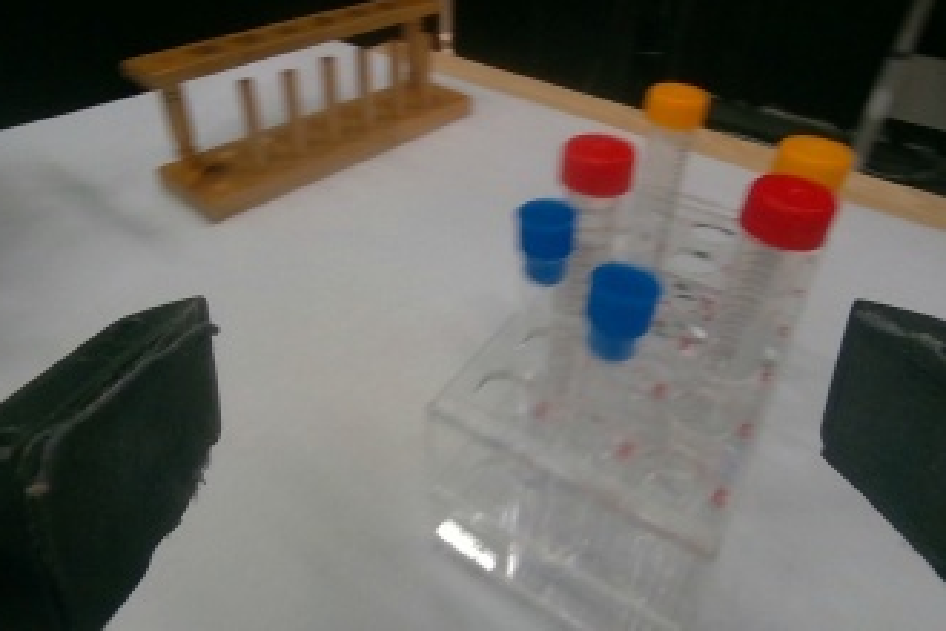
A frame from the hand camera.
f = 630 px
**Judging by the image, which way, down or up, should the blue cap at [626, 288] go to reach the orange cap at [677, 101]?**
up

**The orange cap at [677, 101] is staying where it is; to get the blue cap at [626, 288] there, must it go farther from the camera or closer to it?**
farther

**Moving the orange cap at [677, 101] horizontally to reach the wooden tube rack at [242, 173]: right or left?**
left

